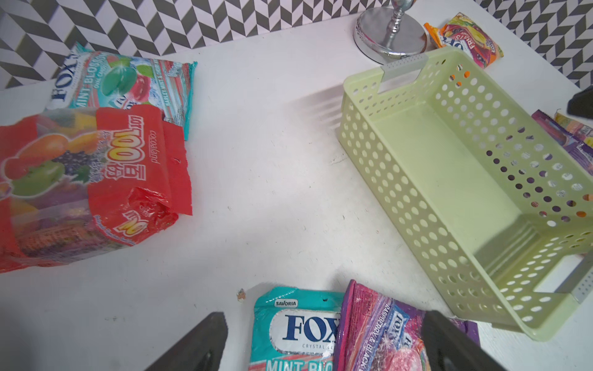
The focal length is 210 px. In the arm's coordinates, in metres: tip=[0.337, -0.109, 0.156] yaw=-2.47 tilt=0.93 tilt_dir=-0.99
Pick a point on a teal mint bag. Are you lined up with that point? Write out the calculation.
Teal mint bag: pixel (297, 316)
Going straight down, the gripper lands at: (297, 309)
Error right in the image ≈ 0.001 m
Error up in the image ≈ -0.006 m
Image right, in the arm's axes = (cos(yaw), sin(yaw)) = (cos(-2.47), sin(-2.47)) = (-0.783, -0.622)
Image up, in the arm's axes = (-sin(yaw), cos(yaw)) = (0.622, -0.783)
Move = error right * image right + error up * image up = 0.001 * (-0.783, -0.622) + (-0.006) * (0.622, -0.783) = (-0.005, 0.004) m
New position = tip + move = (0.337, -0.109) + (-0.005, 0.004) = (0.332, -0.105) m
Length of the move = sqrt((-0.005)^2 + 0.004^2) = 0.006 m
Lined up (within 0.02 m)? 0.006 < 0.02, so yes
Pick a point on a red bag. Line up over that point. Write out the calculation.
Red bag: pixel (95, 184)
Going straight down, the gripper lands at: (297, 309)
Error right in the image ≈ -0.190 m
Error up in the image ≈ 0.097 m
Image right, in the arm's axes = (cos(yaw), sin(yaw)) = (cos(-2.47), sin(-2.47)) = (-0.783, -0.622)
Image up, in the arm's axes = (-sin(yaw), cos(yaw)) = (0.622, -0.783)
Move = error right * image right + error up * image up = -0.190 * (-0.783, -0.622) + 0.097 * (0.622, -0.783) = (0.209, 0.042) m
New position = tip + move = (0.337, -0.109) + (0.209, 0.042) = (0.546, -0.067) m
Length of the move = sqrt(0.209^2 + 0.042^2) = 0.213 m
Lined up to begin with (within 0.02 m)? 0.213 >= 0.02, so no
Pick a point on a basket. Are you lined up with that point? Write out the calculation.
Basket: pixel (482, 192)
Going straight down, the gripper lands at: (297, 309)
Error right in the image ≈ 0.272 m
Error up in the image ≈ 0.144 m
Image right, in the arm's axes = (cos(yaw), sin(yaw)) = (cos(-2.47), sin(-2.47)) = (-0.783, -0.622)
Image up, in the arm's axes = (-sin(yaw), cos(yaw)) = (0.622, -0.783)
Move = error right * image right + error up * image up = 0.272 * (-0.783, -0.622) + 0.144 * (0.622, -0.783) = (-0.123, -0.282) m
New position = tip + move = (0.337, -0.109) + (-0.123, -0.282) = (0.214, -0.391) m
Length of the move = sqrt((-0.123)^2 + (-0.282)^2) = 0.308 m
Lined up (within 0.02 m)? 0.308 >= 0.02, so no
